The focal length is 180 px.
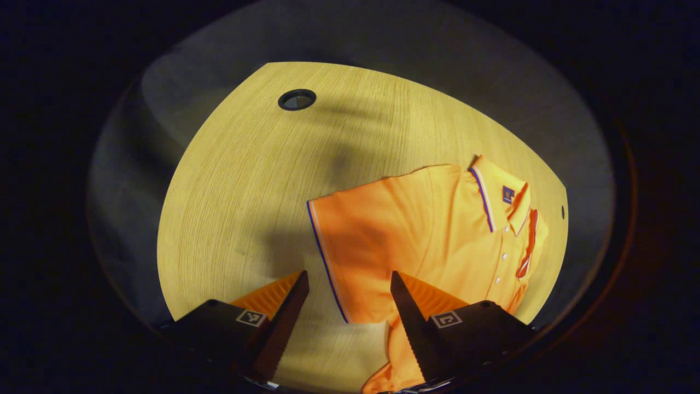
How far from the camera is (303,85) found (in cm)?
21.2

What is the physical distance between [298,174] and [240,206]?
7.7 cm

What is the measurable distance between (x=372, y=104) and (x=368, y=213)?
0.17 m

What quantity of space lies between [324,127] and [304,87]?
0.10 meters

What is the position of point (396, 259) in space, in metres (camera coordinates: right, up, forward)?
(0.049, -0.069, 0.166)

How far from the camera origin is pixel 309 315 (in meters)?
0.15

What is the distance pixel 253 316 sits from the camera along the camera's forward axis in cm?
6.1

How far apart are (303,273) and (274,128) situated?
193 millimetres

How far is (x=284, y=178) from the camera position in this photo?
7.02 inches

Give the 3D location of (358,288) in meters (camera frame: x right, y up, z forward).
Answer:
(0.009, -0.100, 0.156)

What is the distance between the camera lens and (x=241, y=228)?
162 millimetres

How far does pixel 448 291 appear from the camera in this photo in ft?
0.51

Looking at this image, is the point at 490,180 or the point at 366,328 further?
the point at 490,180

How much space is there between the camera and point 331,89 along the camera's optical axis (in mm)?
213

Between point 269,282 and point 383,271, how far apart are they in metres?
0.12

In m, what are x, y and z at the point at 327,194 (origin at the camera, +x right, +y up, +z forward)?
(-0.022, 0.007, 0.179)

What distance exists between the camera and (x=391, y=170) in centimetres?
19.1

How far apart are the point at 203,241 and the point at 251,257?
2.93 inches

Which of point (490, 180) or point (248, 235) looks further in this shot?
point (490, 180)

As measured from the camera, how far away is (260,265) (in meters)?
0.15

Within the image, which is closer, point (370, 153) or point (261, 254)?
point (261, 254)
